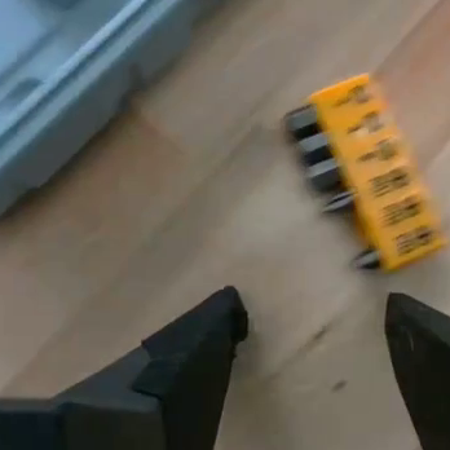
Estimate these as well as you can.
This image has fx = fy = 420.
Under 25 mm from my fingertips to the yellow bit holder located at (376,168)? No.
